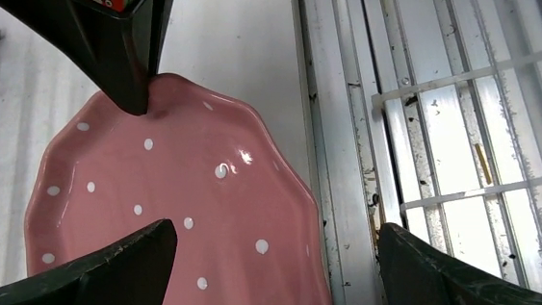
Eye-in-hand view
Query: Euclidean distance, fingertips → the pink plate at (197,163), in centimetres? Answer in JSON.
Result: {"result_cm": 7}
